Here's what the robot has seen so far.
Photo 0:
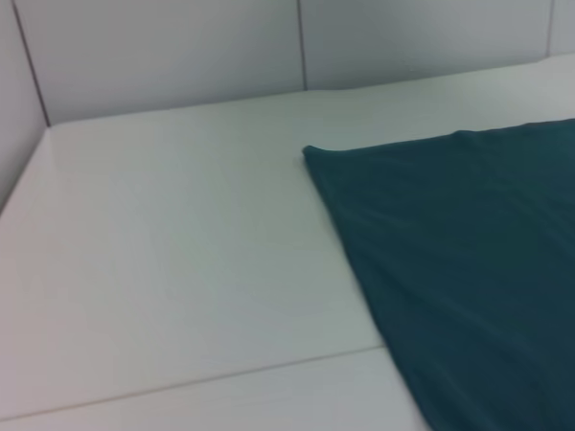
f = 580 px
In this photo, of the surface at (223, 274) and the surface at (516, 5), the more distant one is the surface at (516, 5).
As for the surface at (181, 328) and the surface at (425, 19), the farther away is the surface at (425, 19).
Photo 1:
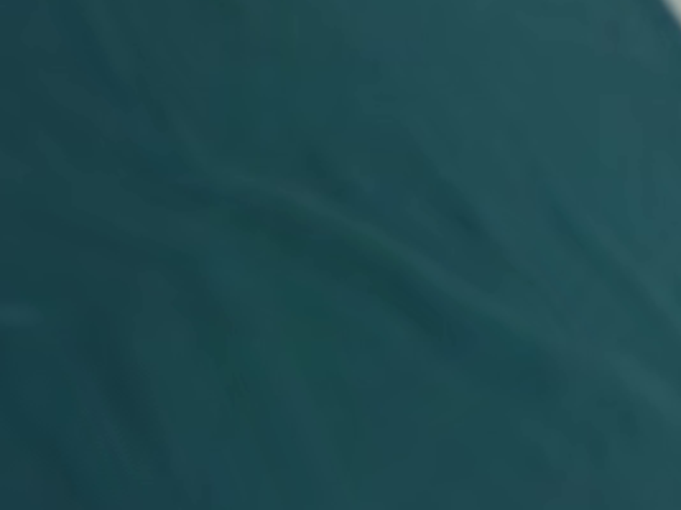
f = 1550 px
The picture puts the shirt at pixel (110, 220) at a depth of 15.1 in.
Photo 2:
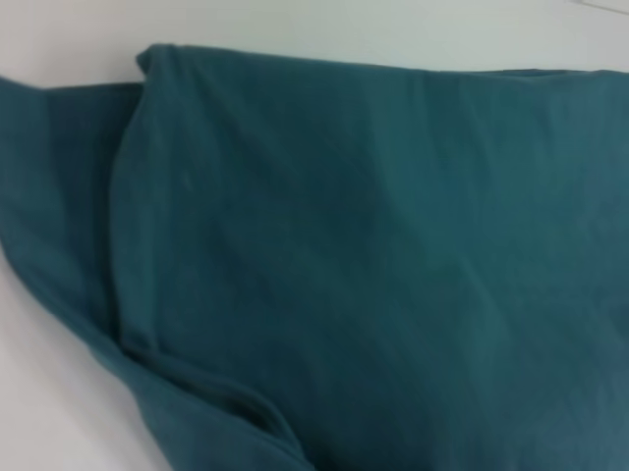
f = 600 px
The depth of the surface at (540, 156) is 13.7 in.
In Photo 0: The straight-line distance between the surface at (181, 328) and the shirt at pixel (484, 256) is 9.2 in.
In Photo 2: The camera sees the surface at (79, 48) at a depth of 9.2 in.
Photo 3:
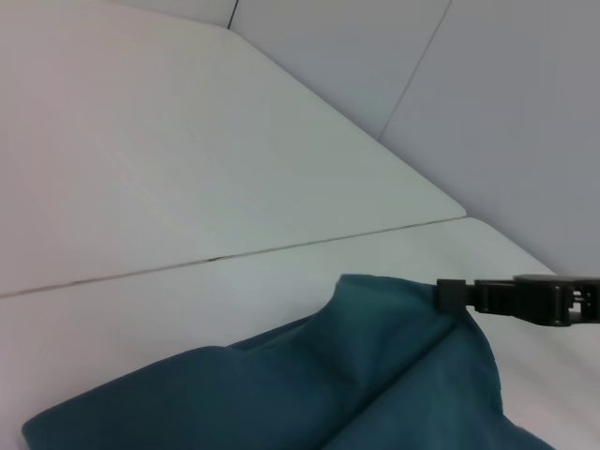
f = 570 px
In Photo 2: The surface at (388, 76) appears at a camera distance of 11.7 in.
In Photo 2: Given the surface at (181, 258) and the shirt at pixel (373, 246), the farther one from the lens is the shirt at pixel (373, 246).
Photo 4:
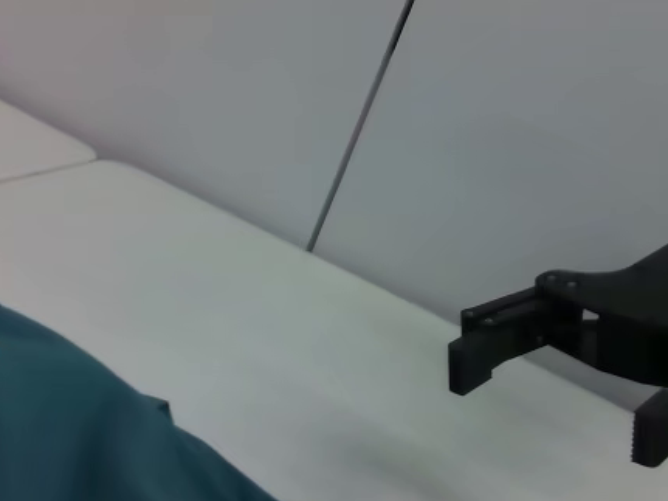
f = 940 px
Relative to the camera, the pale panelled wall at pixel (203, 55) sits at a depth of 30.5 in.
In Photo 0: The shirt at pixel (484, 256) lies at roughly 17.7 in from the camera.
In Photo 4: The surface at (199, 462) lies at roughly 15.1 in from the camera.
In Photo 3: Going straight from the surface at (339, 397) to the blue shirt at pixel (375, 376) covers 1.1 in.
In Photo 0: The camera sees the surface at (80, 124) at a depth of 33.1 in.
